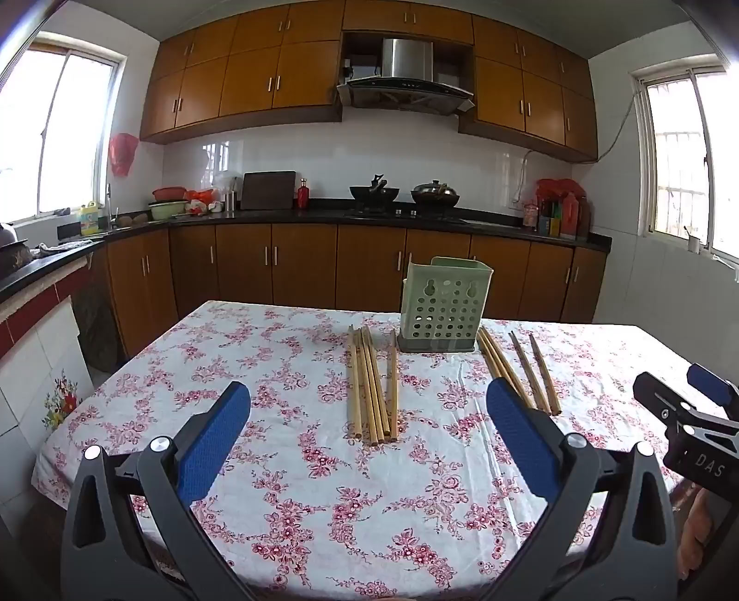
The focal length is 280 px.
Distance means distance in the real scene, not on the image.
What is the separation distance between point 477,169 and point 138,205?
2.694 m

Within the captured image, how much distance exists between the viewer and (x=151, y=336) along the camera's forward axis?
4.501 ft

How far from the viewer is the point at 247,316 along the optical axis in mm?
513

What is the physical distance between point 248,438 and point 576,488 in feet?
0.907

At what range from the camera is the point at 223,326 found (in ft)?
1.524

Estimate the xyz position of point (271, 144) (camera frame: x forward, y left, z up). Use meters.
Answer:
(1.832, 0.731, 1.176)

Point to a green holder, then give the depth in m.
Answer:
(443, 304), 0.413 m

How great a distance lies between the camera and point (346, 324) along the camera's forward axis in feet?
1.686

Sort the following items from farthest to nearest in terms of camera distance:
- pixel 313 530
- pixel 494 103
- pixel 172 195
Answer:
pixel 172 195
pixel 494 103
pixel 313 530

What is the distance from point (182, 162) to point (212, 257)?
116.8 cm

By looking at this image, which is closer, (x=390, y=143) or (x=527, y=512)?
(x=527, y=512)

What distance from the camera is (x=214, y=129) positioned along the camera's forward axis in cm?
166.3

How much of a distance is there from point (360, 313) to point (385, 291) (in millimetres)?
1059

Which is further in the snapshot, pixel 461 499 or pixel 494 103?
pixel 494 103

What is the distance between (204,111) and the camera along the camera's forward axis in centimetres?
139.8

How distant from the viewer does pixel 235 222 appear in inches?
57.74

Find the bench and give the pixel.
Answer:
[287, 485]

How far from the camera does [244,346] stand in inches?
16.26

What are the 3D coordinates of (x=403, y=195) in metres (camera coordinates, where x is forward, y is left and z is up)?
(1.963, -0.255, 0.759)
